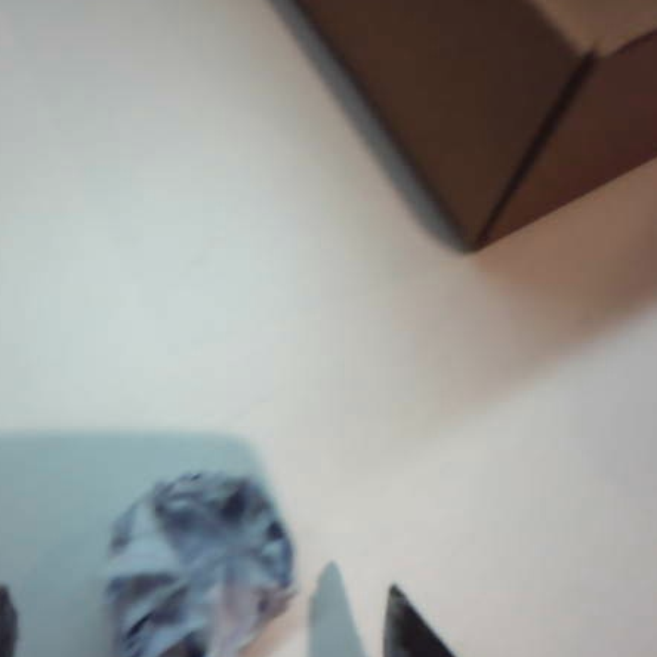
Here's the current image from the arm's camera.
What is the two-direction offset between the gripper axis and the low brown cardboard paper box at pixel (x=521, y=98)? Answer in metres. right 0.052 m / up 0.060 m
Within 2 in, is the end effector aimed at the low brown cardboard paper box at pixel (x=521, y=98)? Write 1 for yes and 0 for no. 0
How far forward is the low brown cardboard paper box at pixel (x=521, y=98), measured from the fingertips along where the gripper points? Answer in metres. roughly 0.056 m
